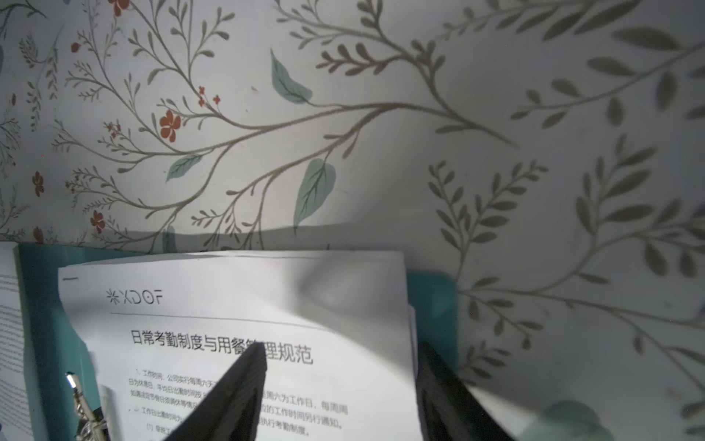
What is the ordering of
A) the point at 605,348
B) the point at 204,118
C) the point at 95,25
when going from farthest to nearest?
the point at 95,25 > the point at 204,118 > the point at 605,348

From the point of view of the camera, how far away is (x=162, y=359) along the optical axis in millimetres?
145

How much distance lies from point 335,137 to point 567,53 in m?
0.077

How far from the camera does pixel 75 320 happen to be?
16.0 centimetres

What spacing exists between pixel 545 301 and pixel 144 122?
0.202m

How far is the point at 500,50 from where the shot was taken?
0.079 meters

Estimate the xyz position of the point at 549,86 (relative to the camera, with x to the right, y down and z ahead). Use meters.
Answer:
(0.064, -0.037, 0.076)

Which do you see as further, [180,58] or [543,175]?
[180,58]

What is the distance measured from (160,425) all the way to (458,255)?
0.654 ft

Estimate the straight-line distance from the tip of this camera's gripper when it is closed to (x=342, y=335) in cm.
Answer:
1.1

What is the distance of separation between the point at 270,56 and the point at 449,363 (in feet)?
0.454

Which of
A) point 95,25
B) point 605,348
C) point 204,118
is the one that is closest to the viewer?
point 605,348

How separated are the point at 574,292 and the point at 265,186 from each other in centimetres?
12.1

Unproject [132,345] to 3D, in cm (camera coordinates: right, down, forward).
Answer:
(-12.8, 7.5, 15.2)

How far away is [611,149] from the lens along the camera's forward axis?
0.237ft

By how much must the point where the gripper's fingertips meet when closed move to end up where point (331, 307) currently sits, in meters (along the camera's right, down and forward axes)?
(-0.003, -0.013, 0.011)

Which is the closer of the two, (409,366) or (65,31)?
(409,366)

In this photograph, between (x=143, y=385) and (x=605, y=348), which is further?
(x=143, y=385)

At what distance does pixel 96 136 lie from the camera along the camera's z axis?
0.156 meters

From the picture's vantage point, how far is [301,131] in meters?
0.107

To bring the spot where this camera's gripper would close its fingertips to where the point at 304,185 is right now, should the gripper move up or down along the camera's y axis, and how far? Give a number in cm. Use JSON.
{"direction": "up", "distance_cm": 6.2}

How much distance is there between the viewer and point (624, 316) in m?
0.075

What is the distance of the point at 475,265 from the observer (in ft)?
0.288

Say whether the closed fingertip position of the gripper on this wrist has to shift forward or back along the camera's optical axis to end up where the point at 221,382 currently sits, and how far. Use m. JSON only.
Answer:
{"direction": "back", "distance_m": 0.023}

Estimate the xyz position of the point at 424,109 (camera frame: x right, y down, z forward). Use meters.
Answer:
(0.030, -0.035, 0.089)

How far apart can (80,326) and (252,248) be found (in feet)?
0.464

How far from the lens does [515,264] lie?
0.273 ft
